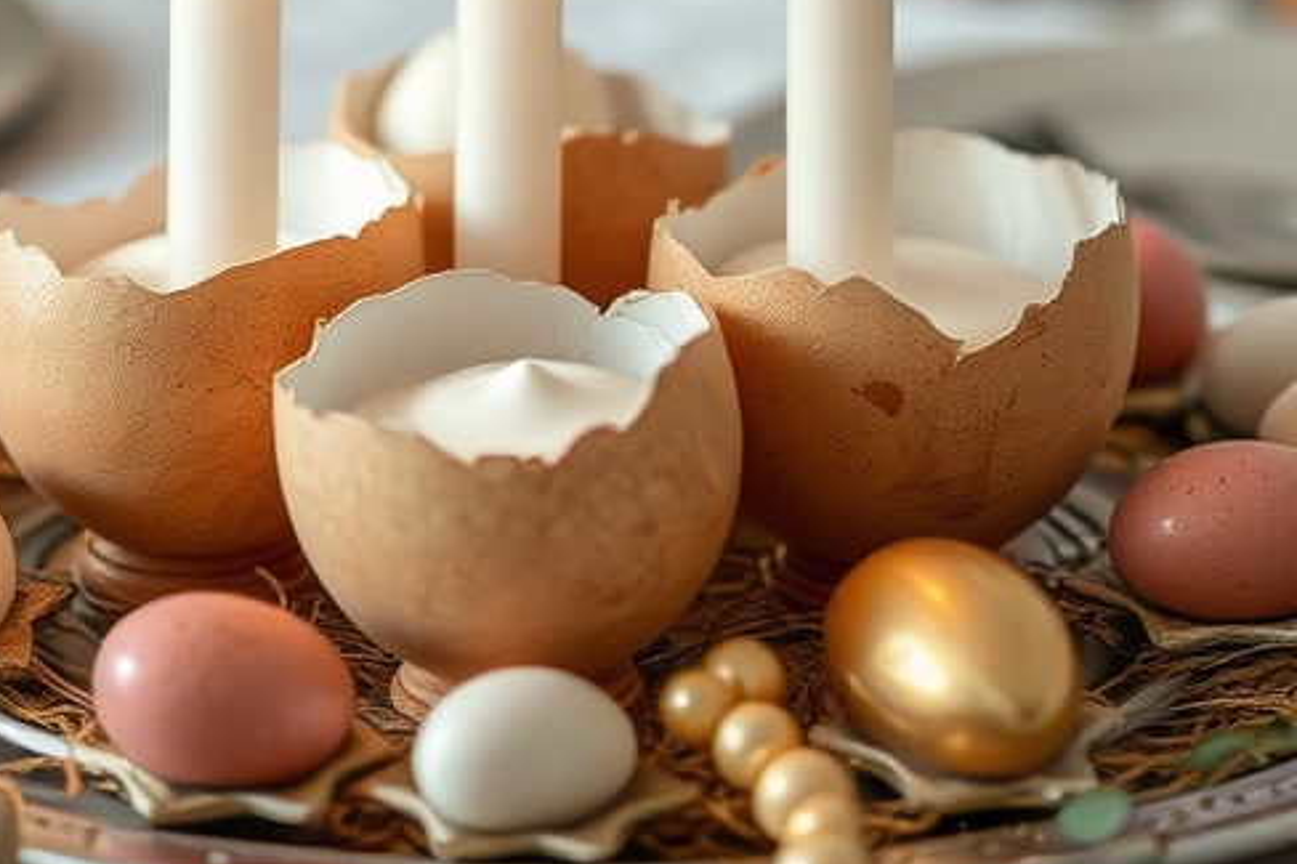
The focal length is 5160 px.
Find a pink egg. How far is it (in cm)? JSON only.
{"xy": [221, 689], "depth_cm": 93.6}
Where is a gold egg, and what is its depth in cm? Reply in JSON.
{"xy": [952, 657], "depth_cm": 93.9}
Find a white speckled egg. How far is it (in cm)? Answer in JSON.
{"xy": [524, 751], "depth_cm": 92.1}
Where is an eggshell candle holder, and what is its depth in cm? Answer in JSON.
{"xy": [899, 373], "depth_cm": 98.7}
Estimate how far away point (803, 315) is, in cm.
99.0
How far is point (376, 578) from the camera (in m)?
0.945
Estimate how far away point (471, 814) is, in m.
0.923
